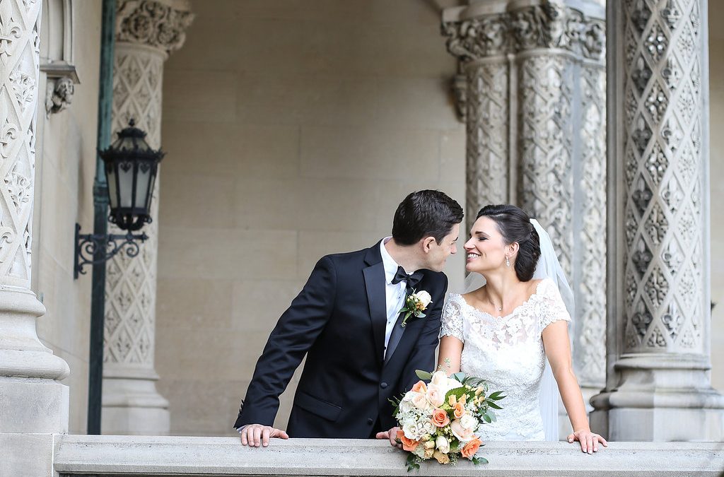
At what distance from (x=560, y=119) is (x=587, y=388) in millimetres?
2525

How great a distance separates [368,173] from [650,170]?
21.1 feet

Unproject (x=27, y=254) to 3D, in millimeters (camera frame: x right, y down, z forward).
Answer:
(-1454, 71, 5004)

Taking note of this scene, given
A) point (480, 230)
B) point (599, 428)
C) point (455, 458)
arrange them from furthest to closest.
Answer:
1. point (599, 428)
2. point (480, 230)
3. point (455, 458)

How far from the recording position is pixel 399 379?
16.6 feet

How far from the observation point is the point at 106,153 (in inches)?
342

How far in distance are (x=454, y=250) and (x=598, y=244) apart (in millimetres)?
6546

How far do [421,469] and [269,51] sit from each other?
30.3 ft

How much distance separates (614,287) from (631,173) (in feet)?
2.41

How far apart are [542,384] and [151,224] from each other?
20.1 ft

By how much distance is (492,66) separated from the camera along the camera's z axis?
36.5ft

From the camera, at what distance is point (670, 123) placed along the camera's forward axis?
23.7ft

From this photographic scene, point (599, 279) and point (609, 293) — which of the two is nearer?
point (609, 293)

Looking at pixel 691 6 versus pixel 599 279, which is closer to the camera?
pixel 691 6

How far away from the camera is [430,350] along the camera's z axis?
5.10 m

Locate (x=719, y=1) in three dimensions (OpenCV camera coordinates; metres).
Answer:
(3.97, -2.64, 12.77)

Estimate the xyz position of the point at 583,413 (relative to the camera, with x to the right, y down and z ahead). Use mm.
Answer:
(959, 759, 4977)

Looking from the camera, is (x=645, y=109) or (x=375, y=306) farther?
(x=645, y=109)

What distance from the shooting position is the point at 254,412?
474 cm

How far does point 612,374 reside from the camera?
283 inches

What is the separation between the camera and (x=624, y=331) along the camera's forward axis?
720cm

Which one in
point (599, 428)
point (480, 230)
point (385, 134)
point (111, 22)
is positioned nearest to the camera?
point (480, 230)

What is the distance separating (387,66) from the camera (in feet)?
44.4
